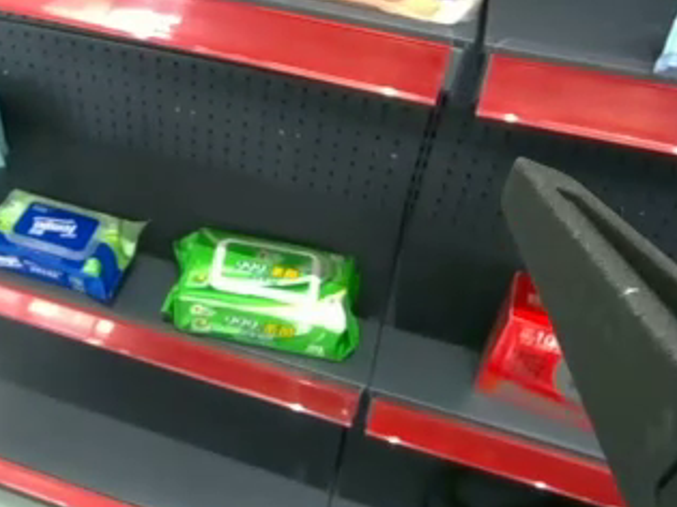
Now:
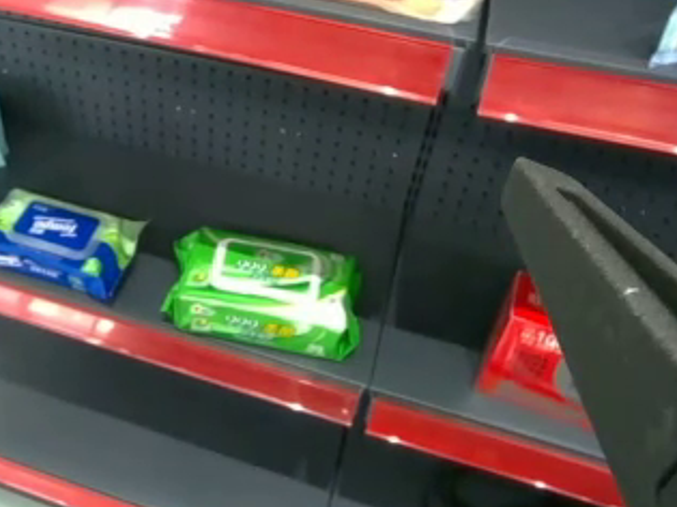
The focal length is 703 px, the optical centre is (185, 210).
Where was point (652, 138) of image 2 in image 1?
[651, 138]
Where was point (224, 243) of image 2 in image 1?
[223, 244]
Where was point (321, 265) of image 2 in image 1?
[320, 265]
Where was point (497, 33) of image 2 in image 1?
[496, 33]
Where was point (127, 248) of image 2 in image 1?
[127, 248]
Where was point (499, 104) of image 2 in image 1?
[499, 104]
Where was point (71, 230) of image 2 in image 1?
[71, 231]
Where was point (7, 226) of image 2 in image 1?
[7, 227]
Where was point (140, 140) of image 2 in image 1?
[140, 141]
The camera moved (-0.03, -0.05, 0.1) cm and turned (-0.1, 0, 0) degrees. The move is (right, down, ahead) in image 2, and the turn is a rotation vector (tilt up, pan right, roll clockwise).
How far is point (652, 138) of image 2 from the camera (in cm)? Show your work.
Match in image 1: (651, 138)
Lens distortion: small
With the camera's turn undone = (651, 138) rotated by (0.1, 0, 0) degrees = (651, 137)
Shift in x = 651 − 652 = -1 px, too small to triangulate
Depth by eye ≈ 41.5 cm
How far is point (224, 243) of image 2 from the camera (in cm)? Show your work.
Match in image 1: (223, 244)
Lens distortion: small
With the camera's turn undone = (223, 244) rotated by (0.1, 0, 0) degrees = (223, 243)
Shift in x = 223 − 224 = -1 px, too small to triangulate
Depth by eye ≈ 73.2 cm
